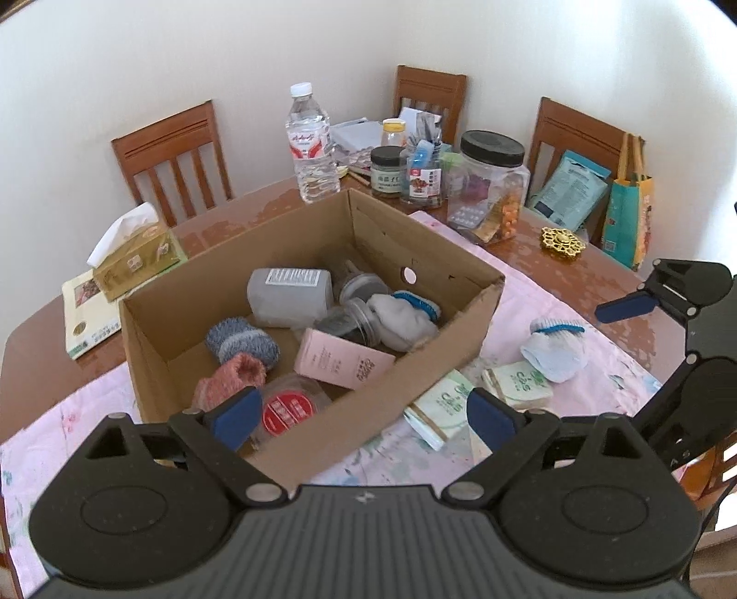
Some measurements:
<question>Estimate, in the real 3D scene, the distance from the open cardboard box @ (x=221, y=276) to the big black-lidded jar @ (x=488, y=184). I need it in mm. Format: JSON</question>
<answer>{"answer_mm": 355}</answer>
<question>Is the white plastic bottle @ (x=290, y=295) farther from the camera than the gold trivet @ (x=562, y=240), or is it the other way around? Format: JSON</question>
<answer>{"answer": "gold trivet"}</answer>
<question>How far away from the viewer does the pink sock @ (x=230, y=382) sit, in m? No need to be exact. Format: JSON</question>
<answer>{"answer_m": 0.26}</answer>
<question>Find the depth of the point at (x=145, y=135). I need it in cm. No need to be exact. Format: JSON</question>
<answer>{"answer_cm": 90}</answer>
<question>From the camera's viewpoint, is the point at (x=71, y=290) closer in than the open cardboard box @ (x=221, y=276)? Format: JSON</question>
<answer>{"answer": false}</answer>
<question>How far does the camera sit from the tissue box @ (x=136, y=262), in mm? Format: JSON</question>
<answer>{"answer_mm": 410}</answer>
